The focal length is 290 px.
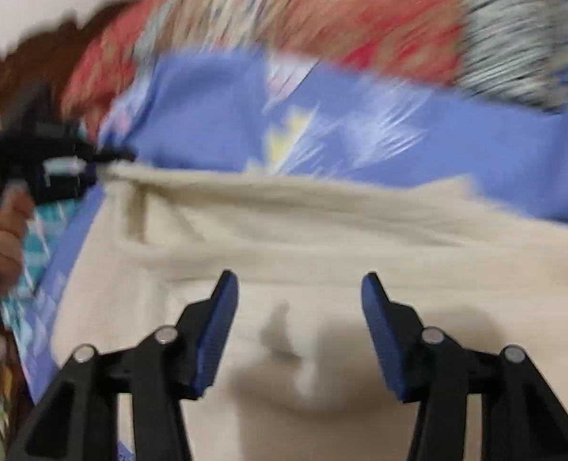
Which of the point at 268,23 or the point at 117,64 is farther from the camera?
the point at 117,64

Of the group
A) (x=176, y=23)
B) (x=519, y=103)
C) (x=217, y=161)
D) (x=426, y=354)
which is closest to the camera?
(x=426, y=354)

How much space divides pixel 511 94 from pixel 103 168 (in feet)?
1.283

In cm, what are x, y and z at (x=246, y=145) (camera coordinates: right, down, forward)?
(-4.5, -9.8, 33.0)

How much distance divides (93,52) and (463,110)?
90.7 cm

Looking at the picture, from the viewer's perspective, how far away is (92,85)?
594 millimetres

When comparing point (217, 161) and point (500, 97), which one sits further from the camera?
point (217, 161)

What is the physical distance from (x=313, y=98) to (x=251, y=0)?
20.5 centimetres

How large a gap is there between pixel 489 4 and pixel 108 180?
414 mm

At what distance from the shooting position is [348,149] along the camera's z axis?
0.272 metres

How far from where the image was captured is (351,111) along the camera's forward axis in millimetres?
281

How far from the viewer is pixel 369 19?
0.243 meters

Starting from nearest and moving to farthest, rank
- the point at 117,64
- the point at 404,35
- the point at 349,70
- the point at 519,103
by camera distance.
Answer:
the point at 519,103
the point at 404,35
the point at 349,70
the point at 117,64

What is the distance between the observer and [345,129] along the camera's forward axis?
0.282m

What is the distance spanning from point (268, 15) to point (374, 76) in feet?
0.596

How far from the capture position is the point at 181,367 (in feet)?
0.233

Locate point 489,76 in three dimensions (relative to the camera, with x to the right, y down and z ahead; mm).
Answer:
(185, -137, 189)

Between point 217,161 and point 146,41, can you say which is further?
point 146,41

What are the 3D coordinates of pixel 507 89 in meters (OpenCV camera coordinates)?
(0.199, -0.123, 0.182)

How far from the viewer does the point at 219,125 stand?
367 mm

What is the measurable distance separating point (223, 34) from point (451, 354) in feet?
1.547

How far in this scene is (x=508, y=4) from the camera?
147mm

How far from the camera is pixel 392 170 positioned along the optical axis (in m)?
0.241
